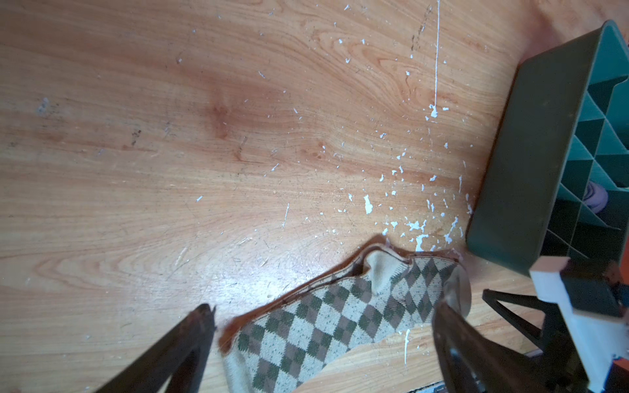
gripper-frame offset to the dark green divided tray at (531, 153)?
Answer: 27.1 cm right, 0.1 cm up, 20.2 cm forward.
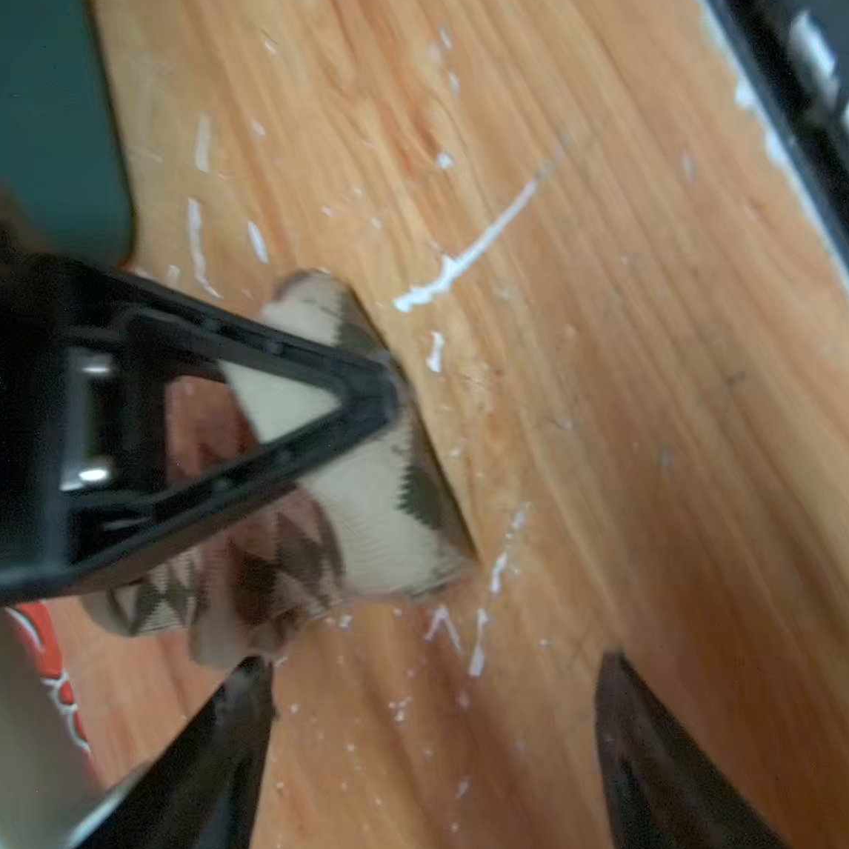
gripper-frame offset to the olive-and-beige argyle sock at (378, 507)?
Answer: 1.0 cm left, 0.7 cm up, 4.0 cm forward.
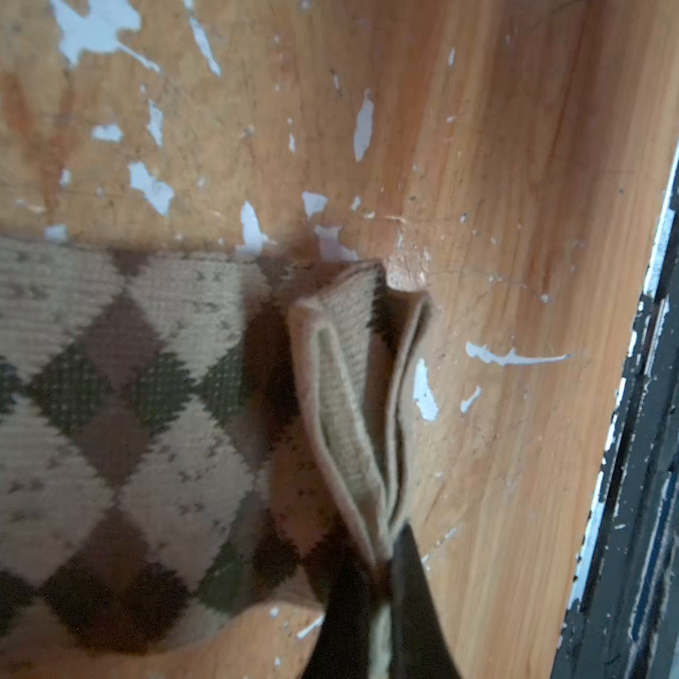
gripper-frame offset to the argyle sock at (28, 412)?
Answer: 6.5 cm left, 4.2 cm up, 0.3 cm back.
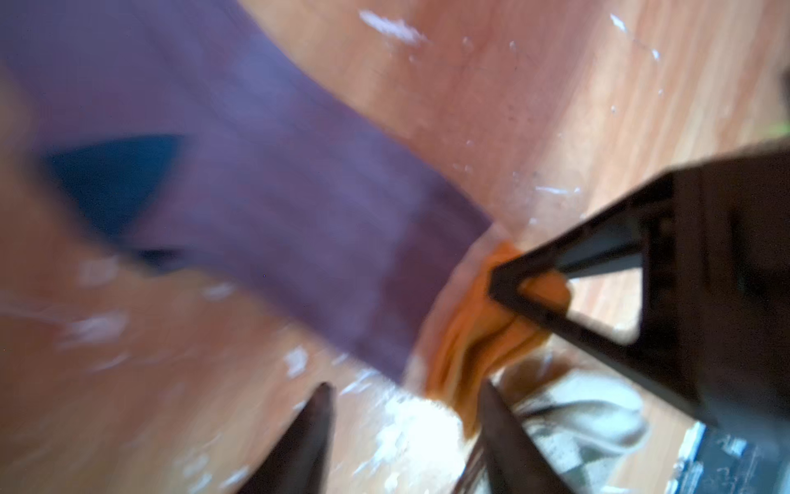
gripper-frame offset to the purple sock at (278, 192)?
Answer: 5.3 cm left, 5.0 cm up, 5.7 cm forward.
